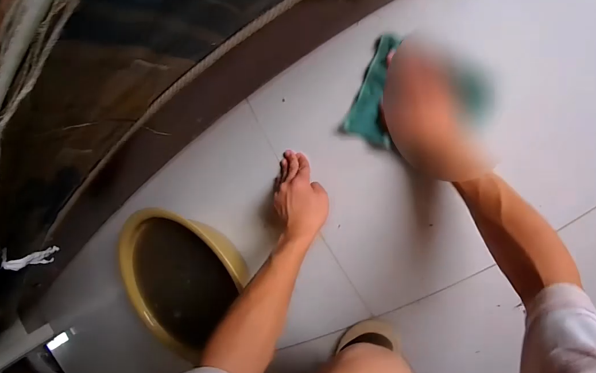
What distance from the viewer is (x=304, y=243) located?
19.07 inches

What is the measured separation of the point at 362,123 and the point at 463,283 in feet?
1.06

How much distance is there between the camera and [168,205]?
0.72 metres

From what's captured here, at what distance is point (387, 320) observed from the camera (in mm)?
600

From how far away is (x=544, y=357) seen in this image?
232 mm

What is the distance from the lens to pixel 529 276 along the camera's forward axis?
30.5 cm

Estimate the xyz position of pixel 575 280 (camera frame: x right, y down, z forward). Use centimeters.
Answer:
(28.4, 11.1, 27.9)

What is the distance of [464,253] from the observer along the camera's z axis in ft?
1.73

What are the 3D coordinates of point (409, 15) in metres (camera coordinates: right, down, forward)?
(0.169, -0.275, 0.498)

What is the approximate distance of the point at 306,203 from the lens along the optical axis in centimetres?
50.4

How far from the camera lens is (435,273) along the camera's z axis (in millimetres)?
544

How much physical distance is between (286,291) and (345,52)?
1.206 ft

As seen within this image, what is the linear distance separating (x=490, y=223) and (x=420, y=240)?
0.593 ft

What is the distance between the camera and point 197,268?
0.66 m

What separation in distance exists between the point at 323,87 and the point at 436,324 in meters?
0.46

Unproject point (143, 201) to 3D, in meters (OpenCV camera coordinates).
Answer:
(-0.361, 0.041, 0.757)
